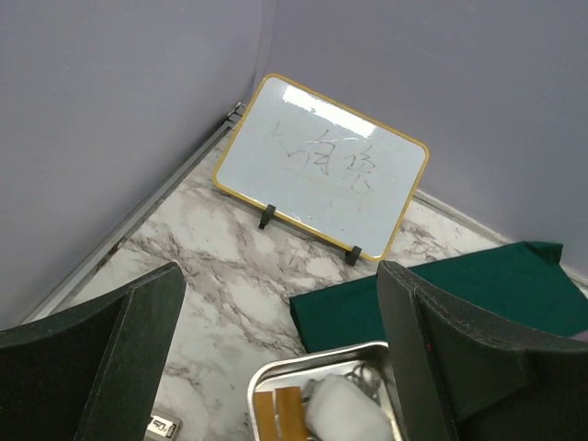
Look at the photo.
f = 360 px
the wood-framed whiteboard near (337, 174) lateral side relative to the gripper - Right
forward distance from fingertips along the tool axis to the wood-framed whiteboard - 14 inches
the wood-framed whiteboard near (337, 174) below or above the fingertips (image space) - Above
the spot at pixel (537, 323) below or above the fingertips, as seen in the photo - Below
